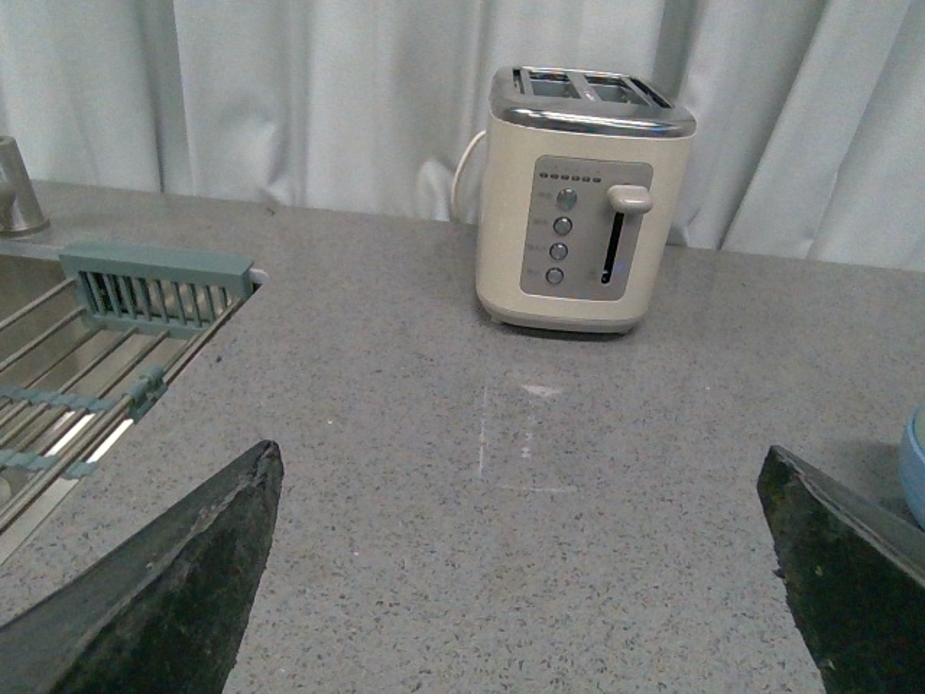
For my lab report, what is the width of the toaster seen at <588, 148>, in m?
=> roughly 0.146 meters
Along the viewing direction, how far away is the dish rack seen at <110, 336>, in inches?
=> roughly 24.7 inches
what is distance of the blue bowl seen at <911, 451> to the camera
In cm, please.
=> roughly 32.9 centimeters
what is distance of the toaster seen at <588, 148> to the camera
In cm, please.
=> roughly 40.2 centimeters
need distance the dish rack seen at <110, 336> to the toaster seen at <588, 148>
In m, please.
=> roughly 0.539 meters
